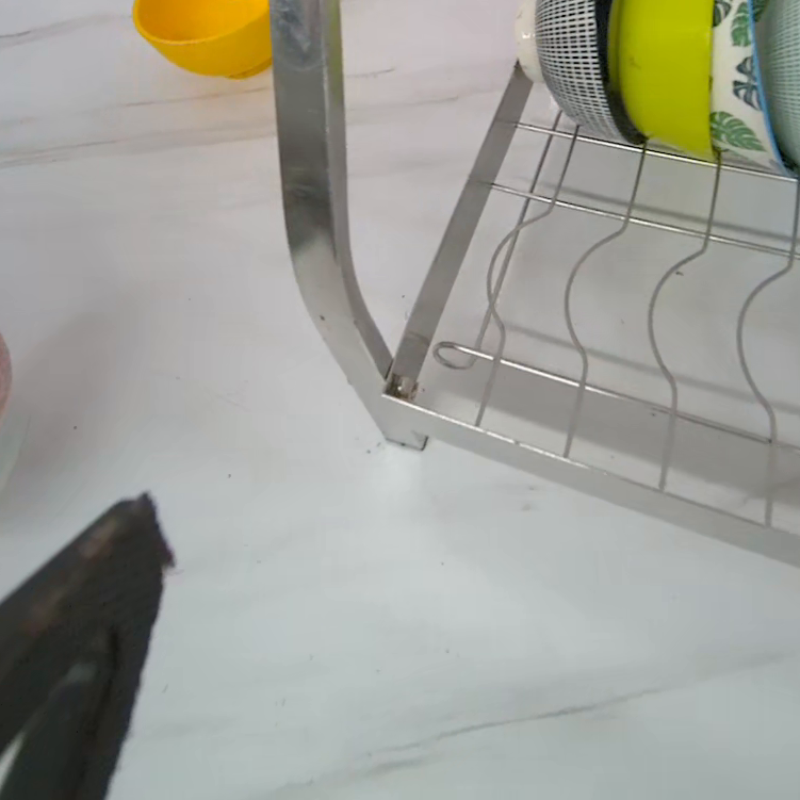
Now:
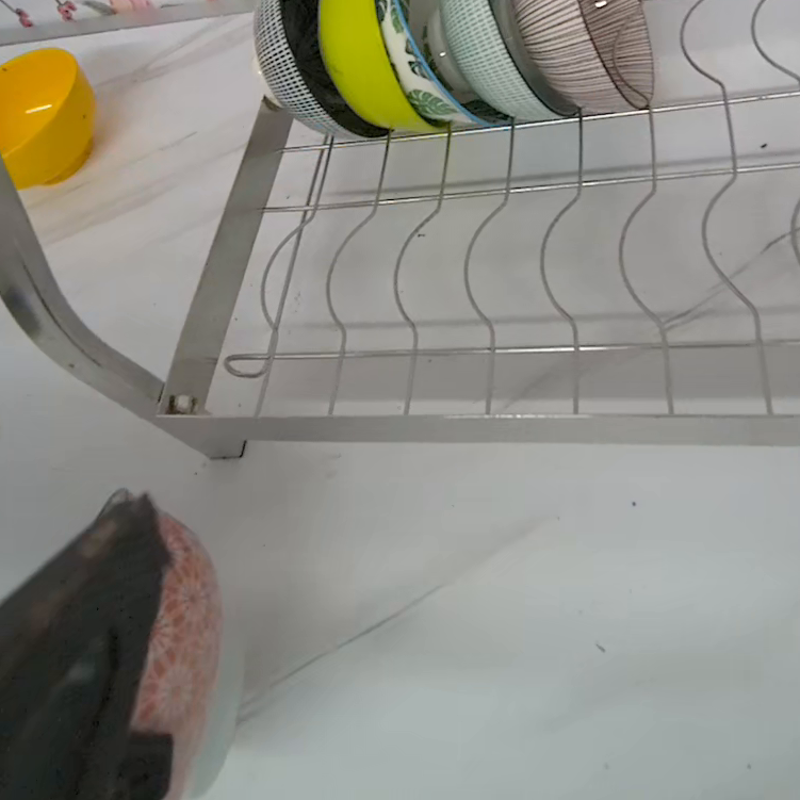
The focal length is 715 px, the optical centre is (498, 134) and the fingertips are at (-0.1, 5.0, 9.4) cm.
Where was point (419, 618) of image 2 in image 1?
[622, 718]
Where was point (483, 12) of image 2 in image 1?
out of view
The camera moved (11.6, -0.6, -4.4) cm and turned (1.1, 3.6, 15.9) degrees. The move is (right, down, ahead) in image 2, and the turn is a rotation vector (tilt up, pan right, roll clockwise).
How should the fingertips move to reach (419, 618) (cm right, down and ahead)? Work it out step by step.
Same point in image 1: (622, 718)
Lens distortion: small
With the camera's turn undone = (622, 718) rotated by (-1.1, -3.6, -15.9) degrees = (735, 681)
Parallax in x = 735 - 419 = 316 px
Pixels from centre = 735 - 498 = 237 px
Depth = (focal length * move right - pixels from centre * move ahead) / parallax = (715 * 11.6 - 237 * (-4.4)) / 316 = (8294 - (-1042.8)) / 316 = 9336.8 / 316 = 29.5 cm
Right of the camera ≈ -3.3 cm
Down from the camera ≈ 18.7 cm
From the fingertips = (right, down, depth) - fingertips = (-3.3, 18.7, 29.5) - (-0.1, 5.0, 9.4) = (-3.2, 13.7, 20.1) cm
Would the fingertips close on that exact spot? no
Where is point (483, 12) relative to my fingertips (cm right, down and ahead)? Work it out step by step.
Same point in image 1: out of view, so can't triangulate
Depth ≈ 33.8 cm
Right of the camera ≈ -0.7 cm
Down from the camera ≈ -5.4 cm
From the fingertips = (right, down, depth) - fingertips = (-0.7, -5.4, 33.8) - (-0.1, 5.0, 9.4) = (-0.6, -10.4, 24.4) cm
Would the fingertips close on that exact spot? no
